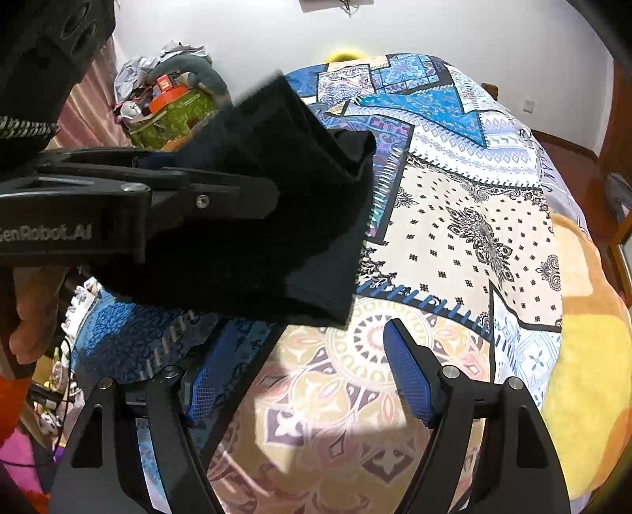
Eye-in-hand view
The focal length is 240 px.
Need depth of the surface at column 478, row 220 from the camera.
214 mm
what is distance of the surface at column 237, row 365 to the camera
121 mm
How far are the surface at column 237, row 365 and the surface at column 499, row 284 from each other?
216 mm
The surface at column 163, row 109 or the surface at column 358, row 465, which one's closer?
the surface at column 358, row 465
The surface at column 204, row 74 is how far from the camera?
1147 mm
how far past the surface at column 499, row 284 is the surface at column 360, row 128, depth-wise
158 mm
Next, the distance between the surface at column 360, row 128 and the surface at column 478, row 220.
221 mm
